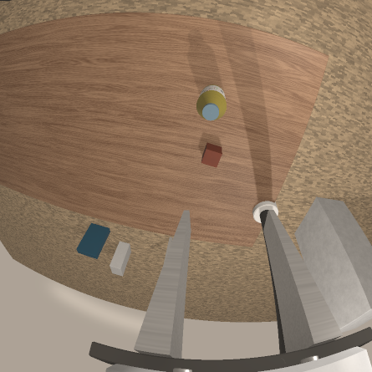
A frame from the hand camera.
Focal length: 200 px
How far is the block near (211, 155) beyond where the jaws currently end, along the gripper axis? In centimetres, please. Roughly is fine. Approximately 40 centimetres
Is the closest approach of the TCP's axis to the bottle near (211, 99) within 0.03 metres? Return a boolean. True
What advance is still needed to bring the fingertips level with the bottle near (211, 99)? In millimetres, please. Approximately 302 millimetres
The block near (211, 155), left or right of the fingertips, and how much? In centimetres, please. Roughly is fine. Left by 1 centimetre
